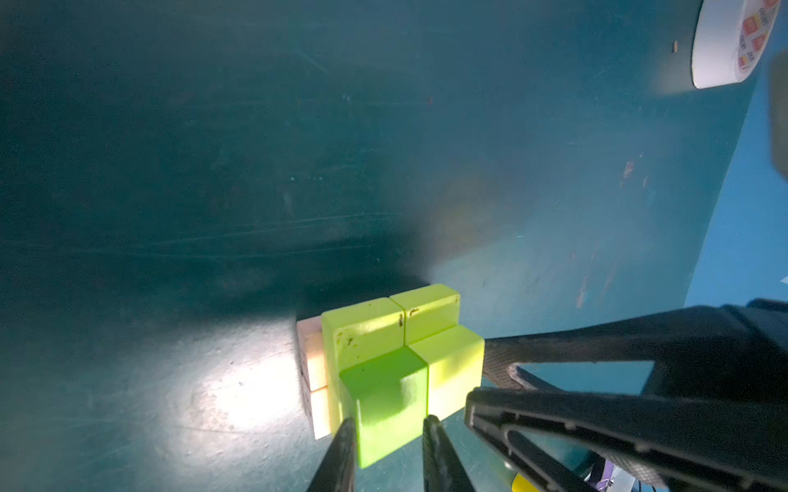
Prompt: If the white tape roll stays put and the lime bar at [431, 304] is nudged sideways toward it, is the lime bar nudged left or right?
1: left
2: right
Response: 2: right

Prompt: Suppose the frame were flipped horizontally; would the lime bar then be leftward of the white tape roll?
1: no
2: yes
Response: 1: no

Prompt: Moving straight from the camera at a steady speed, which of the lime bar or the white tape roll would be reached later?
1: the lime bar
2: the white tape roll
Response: 2: the white tape roll

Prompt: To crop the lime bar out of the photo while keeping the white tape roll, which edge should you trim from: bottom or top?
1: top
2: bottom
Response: 2: bottom

